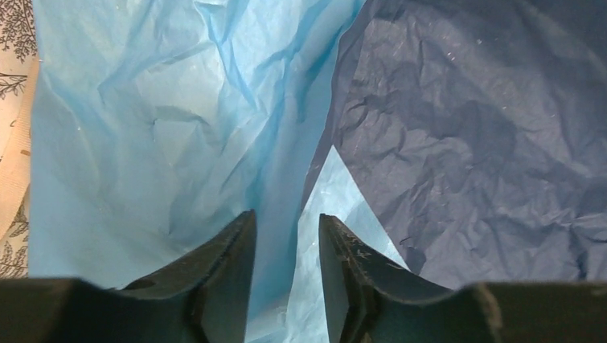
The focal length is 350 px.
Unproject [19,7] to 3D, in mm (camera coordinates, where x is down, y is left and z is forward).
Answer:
(-77, 133, 158)

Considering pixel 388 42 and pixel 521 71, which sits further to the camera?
pixel 521 71

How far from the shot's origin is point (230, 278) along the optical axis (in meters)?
0.106

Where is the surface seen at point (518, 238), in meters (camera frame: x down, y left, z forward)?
(0.042, -0.134, 0.218)

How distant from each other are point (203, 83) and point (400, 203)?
0.421 feet

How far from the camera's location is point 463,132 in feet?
0.695

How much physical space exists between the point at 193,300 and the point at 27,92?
155 millimetres

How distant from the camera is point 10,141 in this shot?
0.515 feet

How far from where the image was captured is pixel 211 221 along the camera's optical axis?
14.6 cm

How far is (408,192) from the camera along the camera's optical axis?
204 mm

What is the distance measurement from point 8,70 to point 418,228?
0.226 m

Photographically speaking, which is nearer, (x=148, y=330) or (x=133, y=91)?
(x=148, y=330)

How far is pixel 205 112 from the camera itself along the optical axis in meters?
0.142

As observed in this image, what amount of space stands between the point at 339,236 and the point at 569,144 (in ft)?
0.666

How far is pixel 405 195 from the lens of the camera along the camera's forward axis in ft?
0.667

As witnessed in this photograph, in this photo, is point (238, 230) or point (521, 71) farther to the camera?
point (521, 71)

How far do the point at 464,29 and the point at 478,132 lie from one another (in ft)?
0.204

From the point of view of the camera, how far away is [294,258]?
168 millimetres

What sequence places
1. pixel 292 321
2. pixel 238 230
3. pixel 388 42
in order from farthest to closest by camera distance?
pixel 388 42 > pixel 292 321 > pixel 238 230

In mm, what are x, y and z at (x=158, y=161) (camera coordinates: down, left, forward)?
(-4, 58, 137)

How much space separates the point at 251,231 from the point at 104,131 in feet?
0.225

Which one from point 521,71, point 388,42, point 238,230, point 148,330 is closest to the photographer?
point 148,330

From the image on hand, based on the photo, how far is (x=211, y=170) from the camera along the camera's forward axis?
0.146 metres
